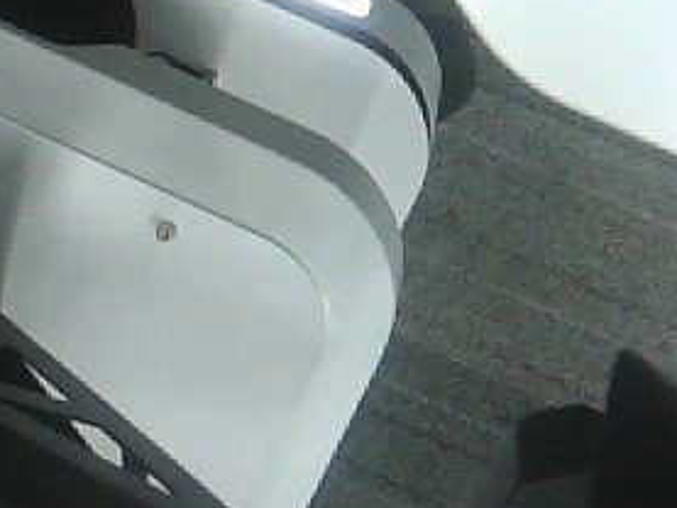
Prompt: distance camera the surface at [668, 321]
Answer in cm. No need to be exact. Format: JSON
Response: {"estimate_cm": 126}

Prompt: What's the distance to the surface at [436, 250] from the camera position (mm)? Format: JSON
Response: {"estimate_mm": 1263}

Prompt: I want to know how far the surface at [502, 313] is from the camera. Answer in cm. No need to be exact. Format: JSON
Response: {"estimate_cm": 128}

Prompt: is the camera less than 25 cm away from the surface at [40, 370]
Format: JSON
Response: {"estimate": false}

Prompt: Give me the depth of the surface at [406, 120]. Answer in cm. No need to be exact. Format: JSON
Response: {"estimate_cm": 72}

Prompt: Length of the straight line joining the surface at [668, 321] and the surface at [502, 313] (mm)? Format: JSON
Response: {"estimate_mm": 161}

